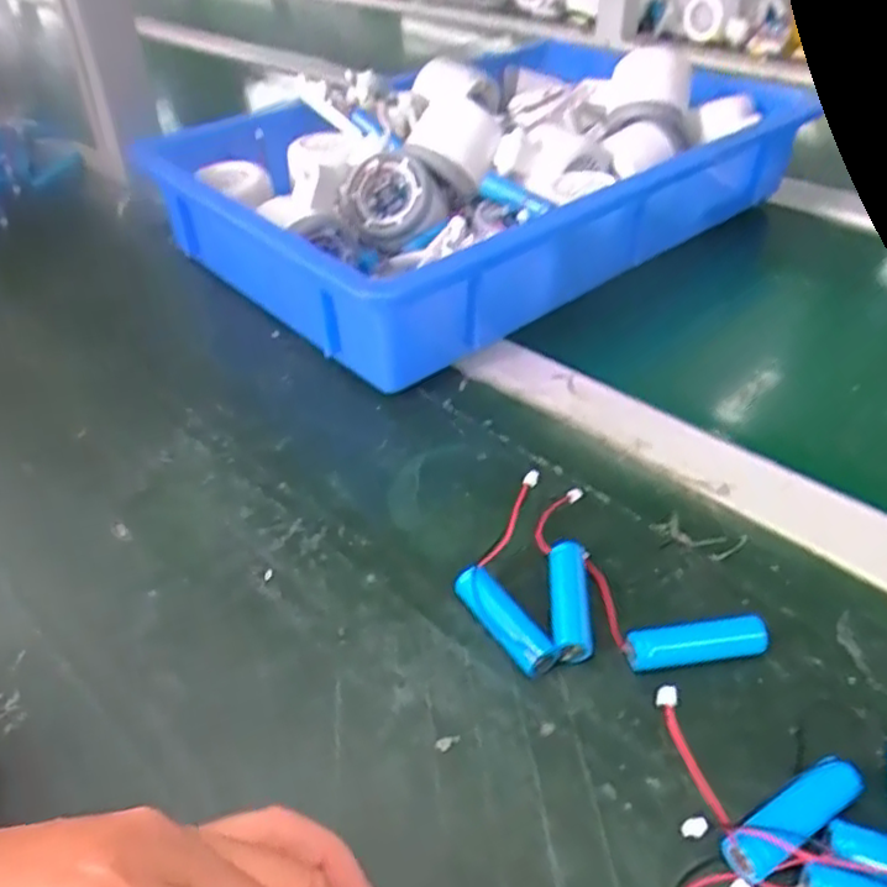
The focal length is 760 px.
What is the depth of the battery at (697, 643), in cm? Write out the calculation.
Opposite edges: (626, 653), (768, 634)
True size ~ 5.5 cm
Size in the image = sqrt((768 - 626)**2 + (653 - 634)**2) = 143 px
Distance from the camera = focal length * true size / size in the image = 760 * 5.5 / 143 = 29.2 cm
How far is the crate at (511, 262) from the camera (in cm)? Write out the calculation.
Opposite edges: (191, 259), (820, 100)
True size ~ 47.2 cm
Size in the image = sqrt((820 - 191)**2 + (259 - 100)**2) = 649 px
Distance from the camera = focal length * true size / size in the image = 760 * 47.2 / 649 = 55.3 cm
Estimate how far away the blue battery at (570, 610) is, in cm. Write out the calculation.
Opposite edges: (564, 541), (575, 662)
True size ~ 5.0 cm
Size in the image = sqrt((575 - 564)**2 + (662 - 541)**2) = 121 px
Distance from the camera = focal length * true size / size in the image = 760 * 5.0 / 121 = 31.4 cm
